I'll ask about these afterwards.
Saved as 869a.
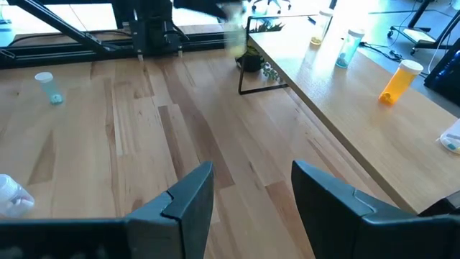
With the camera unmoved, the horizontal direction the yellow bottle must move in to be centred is left.
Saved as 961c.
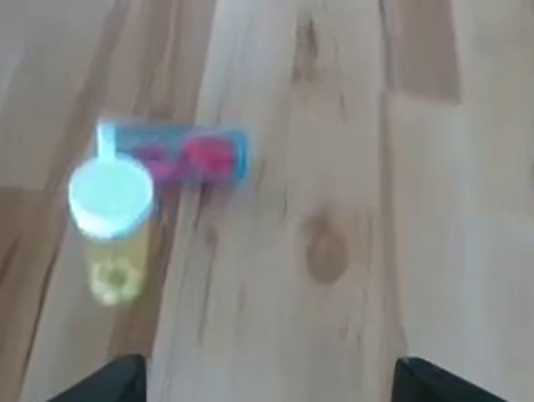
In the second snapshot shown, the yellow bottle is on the left.
